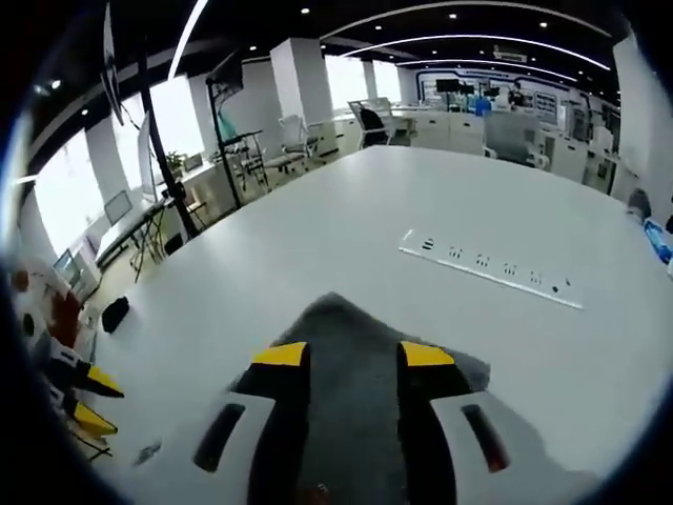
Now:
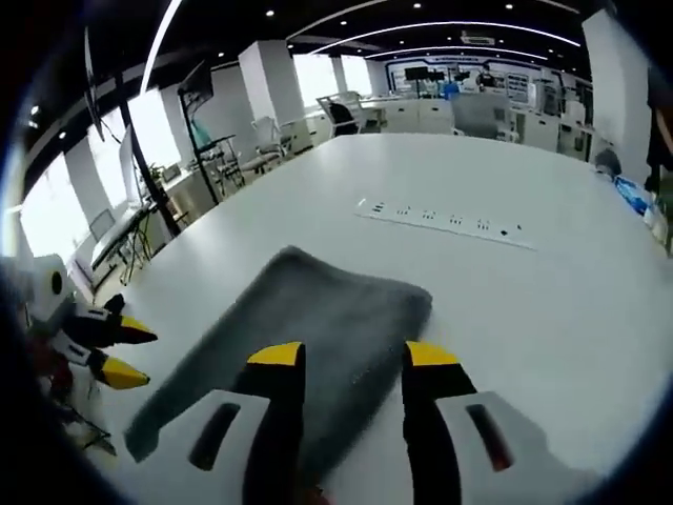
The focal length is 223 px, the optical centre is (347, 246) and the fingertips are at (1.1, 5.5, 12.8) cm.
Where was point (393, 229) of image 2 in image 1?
[440, 272]
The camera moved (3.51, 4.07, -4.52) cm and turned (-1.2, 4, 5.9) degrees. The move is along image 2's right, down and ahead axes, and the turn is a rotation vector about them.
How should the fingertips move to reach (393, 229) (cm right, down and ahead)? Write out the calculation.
In image 1: (440, 272)
Lens distortion: too large to triangulate
Depth ≈ 30.1 cm
Right of the camera ≈ 6.4 cm
Down from the camera ≈ -2.2 cm
From the fingertips = (right, down, depth) - fingertips = (6.4, -2.2, 30.1) - (1.1, 5.5, 12.8) = (5.3, -7.7, 17.3) cm
Between the fingers? no
